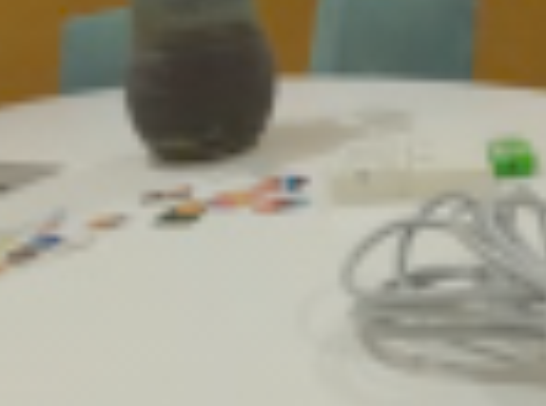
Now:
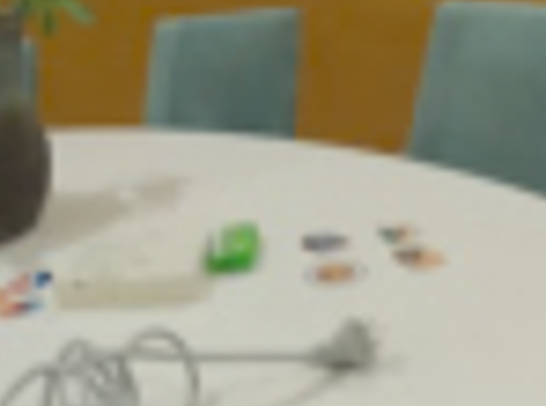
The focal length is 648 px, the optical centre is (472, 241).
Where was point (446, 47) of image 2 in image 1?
out of view
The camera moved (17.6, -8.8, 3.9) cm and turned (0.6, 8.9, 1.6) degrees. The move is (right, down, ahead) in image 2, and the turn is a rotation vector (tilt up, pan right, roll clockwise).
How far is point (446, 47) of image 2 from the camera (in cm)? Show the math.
Match in image 1: out of view, so can't triangulate
Depth: about 133.0 cm
